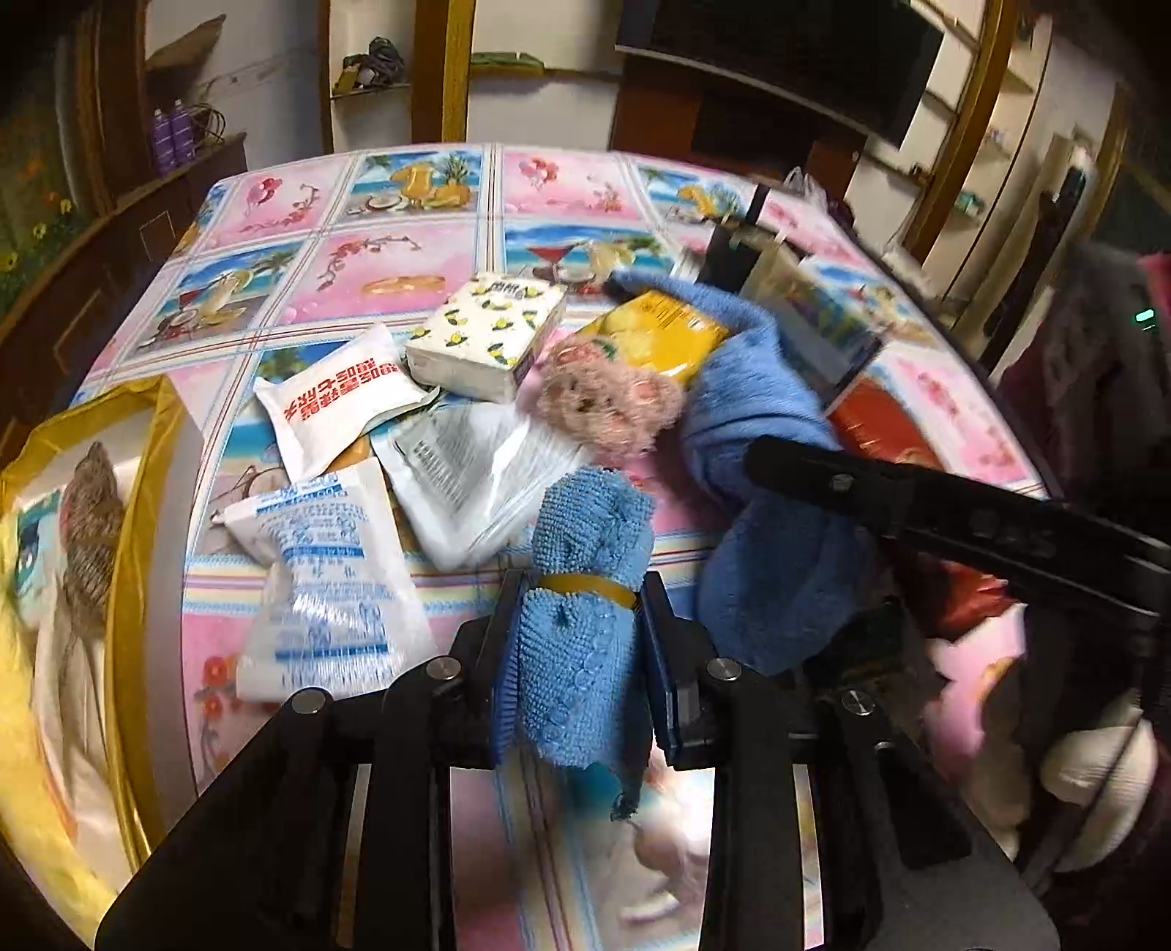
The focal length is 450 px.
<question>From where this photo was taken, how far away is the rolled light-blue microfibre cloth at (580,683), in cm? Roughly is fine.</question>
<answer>9cm.</answer>
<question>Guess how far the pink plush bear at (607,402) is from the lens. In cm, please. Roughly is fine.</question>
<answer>16cm.</answer>
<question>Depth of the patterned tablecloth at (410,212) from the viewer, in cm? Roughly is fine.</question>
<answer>31cm.</answer>
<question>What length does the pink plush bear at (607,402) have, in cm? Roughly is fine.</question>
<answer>5cm.</answer>
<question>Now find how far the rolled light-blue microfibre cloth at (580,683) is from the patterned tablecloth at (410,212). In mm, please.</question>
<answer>370mm.</answer>
